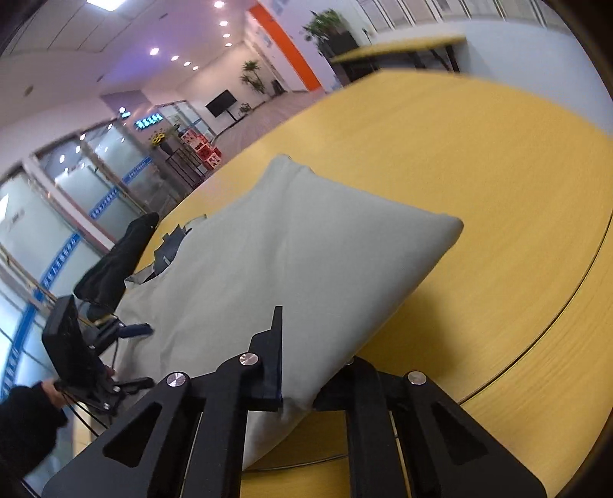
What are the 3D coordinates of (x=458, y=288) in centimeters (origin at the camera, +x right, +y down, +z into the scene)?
(11.9, 2.7, 14.1)

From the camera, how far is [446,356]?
120 millimetres

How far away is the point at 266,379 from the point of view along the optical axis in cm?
7.4

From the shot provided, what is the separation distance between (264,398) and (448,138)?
1.092 ft

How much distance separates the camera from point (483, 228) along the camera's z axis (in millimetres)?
154

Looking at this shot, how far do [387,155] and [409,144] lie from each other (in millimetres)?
37

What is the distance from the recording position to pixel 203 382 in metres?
0.069

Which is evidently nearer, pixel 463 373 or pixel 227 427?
pixel 227 427

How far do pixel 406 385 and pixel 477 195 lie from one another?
20.1 cm

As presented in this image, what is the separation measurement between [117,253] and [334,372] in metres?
0.884

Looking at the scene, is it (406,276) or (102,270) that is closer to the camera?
(406,276)

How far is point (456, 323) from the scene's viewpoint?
12.9 centimetres

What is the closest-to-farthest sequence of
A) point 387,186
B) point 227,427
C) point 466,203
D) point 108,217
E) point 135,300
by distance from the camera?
point 227,427 < point 466,203 < point 387,186 < point 135,300 < point 108,217

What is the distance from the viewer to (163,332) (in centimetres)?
25.3

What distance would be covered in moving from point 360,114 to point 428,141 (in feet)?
0.694

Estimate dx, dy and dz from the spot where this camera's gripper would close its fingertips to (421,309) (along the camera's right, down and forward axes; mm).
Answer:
(90, 6, 20)

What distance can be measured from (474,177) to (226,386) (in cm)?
26.9

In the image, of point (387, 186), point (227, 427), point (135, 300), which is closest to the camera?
point (227, 427)

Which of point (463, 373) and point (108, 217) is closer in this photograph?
point (463, 373)

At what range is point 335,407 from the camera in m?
0.069

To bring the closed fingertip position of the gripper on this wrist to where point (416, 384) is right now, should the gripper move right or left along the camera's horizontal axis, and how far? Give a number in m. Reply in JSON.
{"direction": "right", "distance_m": 0.040}

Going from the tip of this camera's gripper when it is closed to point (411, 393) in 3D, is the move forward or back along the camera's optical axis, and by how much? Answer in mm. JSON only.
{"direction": "back", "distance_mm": 70}

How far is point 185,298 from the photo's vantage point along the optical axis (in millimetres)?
255

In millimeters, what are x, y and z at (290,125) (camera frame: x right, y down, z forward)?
(-16, -360, 612)

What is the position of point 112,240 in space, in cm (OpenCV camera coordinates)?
(-198.2, -11.3, 199.1)

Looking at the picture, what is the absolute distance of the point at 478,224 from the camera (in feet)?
0.519

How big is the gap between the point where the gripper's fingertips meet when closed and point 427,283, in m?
0.103
